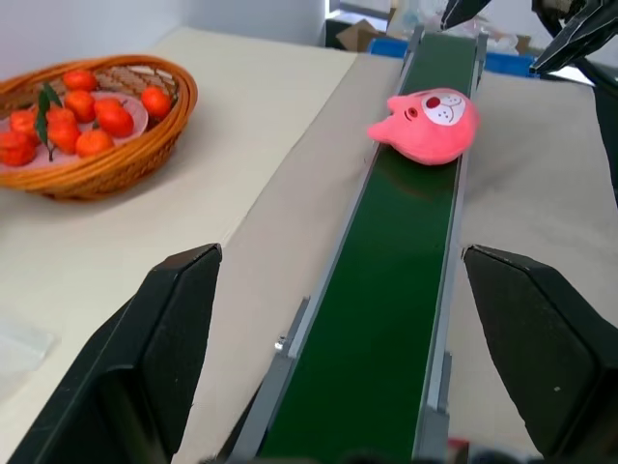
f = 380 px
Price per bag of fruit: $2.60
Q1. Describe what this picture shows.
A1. A pink plush toy sits on a green conveyor belt between two black gripper fingers, with a wicker basket of small orange fruit on the table to the left.

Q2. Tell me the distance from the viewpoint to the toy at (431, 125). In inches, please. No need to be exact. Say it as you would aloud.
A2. Fourteen inches.

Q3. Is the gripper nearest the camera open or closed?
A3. The gripper is open, with its two fingers spread wide apart.

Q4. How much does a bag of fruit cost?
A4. $2.60 per bag

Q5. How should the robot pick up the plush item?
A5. Grip it gently around its sides.

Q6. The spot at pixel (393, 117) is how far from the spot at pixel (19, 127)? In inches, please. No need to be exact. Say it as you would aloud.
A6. Sixteen inches.

